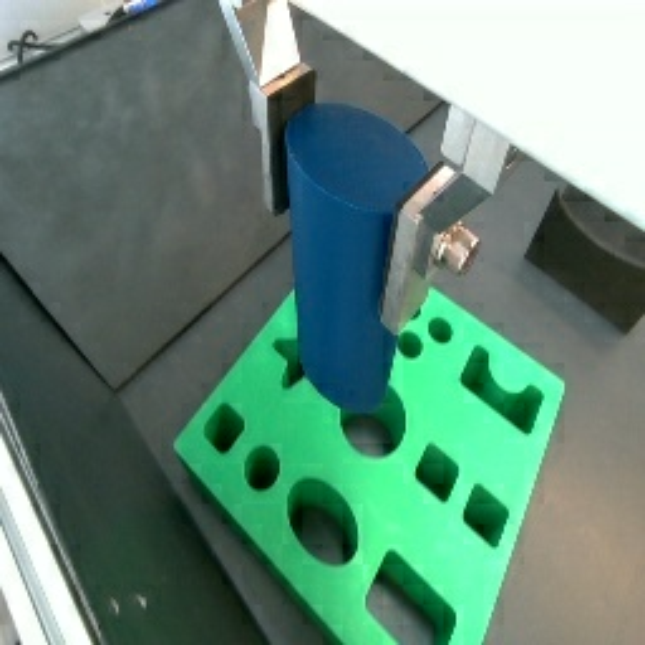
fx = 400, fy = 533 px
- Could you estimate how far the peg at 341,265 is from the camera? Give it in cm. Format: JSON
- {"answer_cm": 14.0}
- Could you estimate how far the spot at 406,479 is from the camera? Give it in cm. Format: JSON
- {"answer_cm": 29.1}
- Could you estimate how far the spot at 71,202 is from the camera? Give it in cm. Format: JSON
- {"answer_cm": 34.6}
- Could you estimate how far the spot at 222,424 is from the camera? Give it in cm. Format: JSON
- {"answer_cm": 32.9}
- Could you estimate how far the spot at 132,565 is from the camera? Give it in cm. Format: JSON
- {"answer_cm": 21.3}
